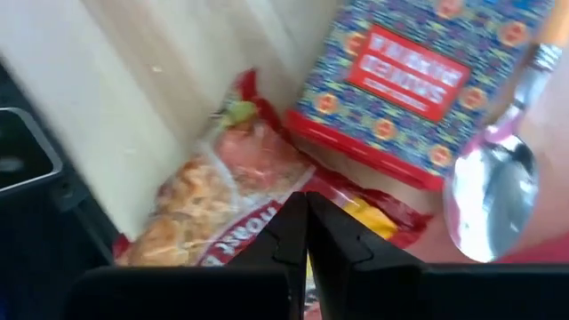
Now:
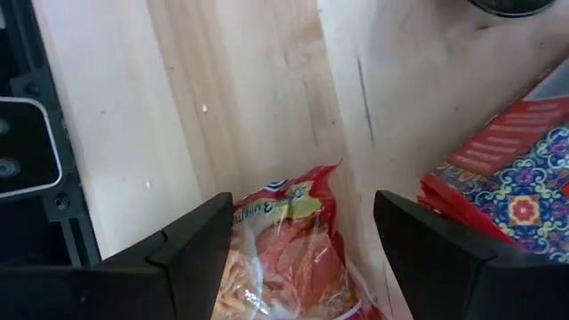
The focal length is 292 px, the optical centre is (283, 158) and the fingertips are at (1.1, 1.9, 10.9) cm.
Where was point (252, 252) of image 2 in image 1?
[215, 160]
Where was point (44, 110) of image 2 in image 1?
[20, 114]
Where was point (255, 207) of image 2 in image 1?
[210, 128]
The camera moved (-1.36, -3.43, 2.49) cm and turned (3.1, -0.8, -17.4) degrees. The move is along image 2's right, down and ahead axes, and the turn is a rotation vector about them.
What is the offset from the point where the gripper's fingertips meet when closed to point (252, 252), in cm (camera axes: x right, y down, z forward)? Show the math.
In image 1: (215, 160)
Lens distortion: small
Without the rotation = (215, 160) rotated by (-3.1, 0.8, 17.4) degrees = (219, 156)
Parallax in y = 156 − 252 = -96 px
Pixels from centre = 156 − 158 = -2 px
Depth = (focal length × move down − pixels from centre × move ahead) / parallax = (292 × (-3.43) − (-2) × 2.49) / (-96) = (-1001.56 − (-4.98)) / (-96) = -996.58 / (-96) = 10.4 cm
Right of the camera = (x − centre x) × depth / focal length = (252 − 283) × 10.4 / 292 = -1.1 cm
Down from the camera = (y − centre y) × depth / focal length = (252 − 158) × 10.4 / 292 = 3.3 cm
Offset = (right, down, depth) − fingertips = (-1.1, 3.3, 10.4) − (1.1, 1.9, 10.9) = (-2.2, 1.4, -0.5) cm
Is that point where the fingertips would close? maybe
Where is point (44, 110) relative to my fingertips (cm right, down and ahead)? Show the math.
In image 1: (20, 114)
Lens distortion: small
Without the rotation = (20, 114) rotated by (-3.1, 0.8, 17.4) degrees = (53, 56)
Parallax in y = 56 − 110 = -54 px
Pixels from centre = 56 − 158 = -102 px
Depth = (focal length × move down − pixels from centre × move ahead) / parallax = (292 × (-3.43) − (-102) × 2.49) / (-54) = (-1001.56 − (-253.98)) / (-54) = -747.58 / (-54) = 13.8 cm
Right of the camera = (x − centre x) × depth / focal length = (44 − 283) × 13.8 / 292 = -11.3 cm
Down from the camera = (y − centre y) × depth / focal length = (110 − 158) × 13.8 / 292 = -2.3 cm
Offset = (right, down, depth) − fingertips = (-11.3, -2.3, 13.8) − (1.1, 1.9, 10.9) = (-12.4, -4.2, 2.9) cm
Is that point where the fingertips would close? no
